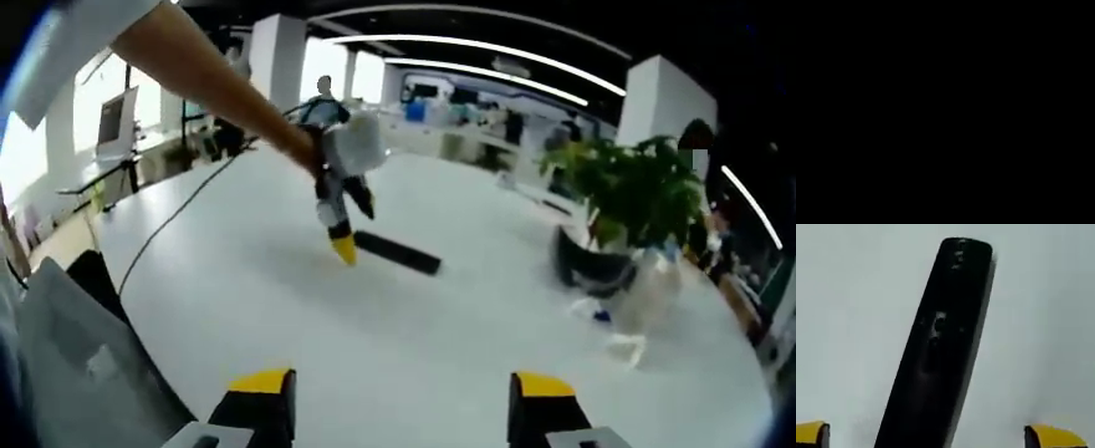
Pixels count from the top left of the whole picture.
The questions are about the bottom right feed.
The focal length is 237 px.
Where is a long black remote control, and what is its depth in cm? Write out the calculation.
Pixel: (937, 353)
Opposite edges: (906, 343), (973, 364)
Apparent size = √((973 - 906)² + (364 - 343)²) = 70 px
Physical size ≈ 4.1 cm
Distance from the camera = focal length × physical size / apparent size = 237 × 4.1 / 70 = 13.9 cm
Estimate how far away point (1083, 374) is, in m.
0.122
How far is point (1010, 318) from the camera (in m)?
0.146
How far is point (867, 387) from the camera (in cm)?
14.3
